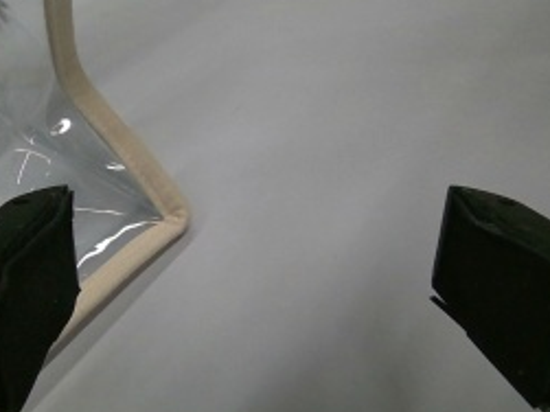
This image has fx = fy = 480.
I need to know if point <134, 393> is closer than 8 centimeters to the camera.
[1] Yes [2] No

2

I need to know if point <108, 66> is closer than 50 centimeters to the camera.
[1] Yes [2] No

1

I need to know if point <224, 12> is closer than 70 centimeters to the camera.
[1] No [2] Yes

2

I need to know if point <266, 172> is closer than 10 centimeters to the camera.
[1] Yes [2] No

2

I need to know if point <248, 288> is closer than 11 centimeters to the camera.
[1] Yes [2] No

2

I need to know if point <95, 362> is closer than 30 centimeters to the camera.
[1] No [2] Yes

2

